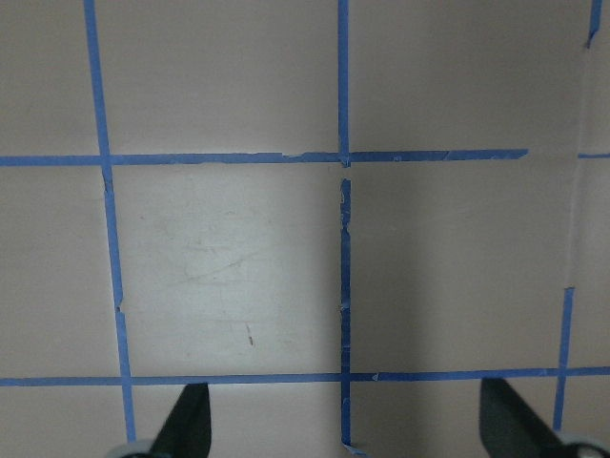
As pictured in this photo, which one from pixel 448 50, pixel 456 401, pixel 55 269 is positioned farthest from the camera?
pixel 456 401

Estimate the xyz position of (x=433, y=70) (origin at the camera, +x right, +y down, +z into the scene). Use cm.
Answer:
(12.2, -15.6, 43.0)

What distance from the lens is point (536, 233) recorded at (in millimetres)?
462

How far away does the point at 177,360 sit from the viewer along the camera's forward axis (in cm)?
48.2

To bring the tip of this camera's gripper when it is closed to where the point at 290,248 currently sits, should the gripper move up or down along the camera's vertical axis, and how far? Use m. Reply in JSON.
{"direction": "up", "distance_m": 0.039}

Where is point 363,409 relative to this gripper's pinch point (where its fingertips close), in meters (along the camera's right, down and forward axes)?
(0.050, 0.143, 0.335)

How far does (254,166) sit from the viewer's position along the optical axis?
0.445 m

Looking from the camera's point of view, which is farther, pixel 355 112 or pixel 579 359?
pixel 579 359

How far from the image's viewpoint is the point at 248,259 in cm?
46.2

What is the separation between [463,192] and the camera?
0.453 metres

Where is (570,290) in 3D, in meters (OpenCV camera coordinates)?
(0.282, 0.064, 0.474)

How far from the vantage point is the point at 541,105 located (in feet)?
1.437

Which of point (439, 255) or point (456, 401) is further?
point (456, 401)

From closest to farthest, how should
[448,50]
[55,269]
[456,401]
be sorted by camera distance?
[448,50] < [55,269] < [456,401]

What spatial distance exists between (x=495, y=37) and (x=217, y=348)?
423mm

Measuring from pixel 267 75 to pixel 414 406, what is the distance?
388 mm

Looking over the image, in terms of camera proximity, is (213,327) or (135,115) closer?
(135,115)

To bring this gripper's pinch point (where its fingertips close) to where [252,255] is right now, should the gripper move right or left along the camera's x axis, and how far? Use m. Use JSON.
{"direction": "left", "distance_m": 0.071}

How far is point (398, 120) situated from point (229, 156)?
17.2cm

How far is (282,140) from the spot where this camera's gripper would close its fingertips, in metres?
0.319

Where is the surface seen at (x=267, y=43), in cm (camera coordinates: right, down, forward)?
(-3.9, -17.9, 42.3)

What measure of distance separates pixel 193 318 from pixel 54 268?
153 millimetres

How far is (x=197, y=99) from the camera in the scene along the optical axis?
1.418 ft

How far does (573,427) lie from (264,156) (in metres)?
0.462

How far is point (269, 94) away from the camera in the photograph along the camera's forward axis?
43.2 centimetres

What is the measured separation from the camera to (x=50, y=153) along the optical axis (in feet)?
1.442

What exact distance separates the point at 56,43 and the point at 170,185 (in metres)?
0.169
